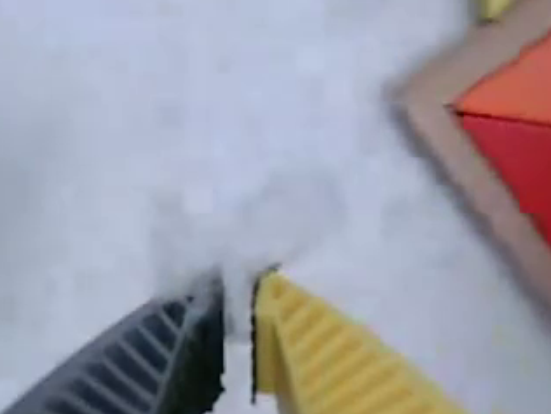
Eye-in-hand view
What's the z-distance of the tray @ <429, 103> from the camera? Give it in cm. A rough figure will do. 17 cm
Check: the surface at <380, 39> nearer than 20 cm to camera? yes
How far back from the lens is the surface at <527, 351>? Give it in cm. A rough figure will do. 20 cm
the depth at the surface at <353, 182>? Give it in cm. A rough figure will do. 18 cm
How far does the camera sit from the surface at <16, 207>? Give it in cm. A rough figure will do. 19 cm
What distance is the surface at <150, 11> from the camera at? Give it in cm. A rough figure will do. 16 cm
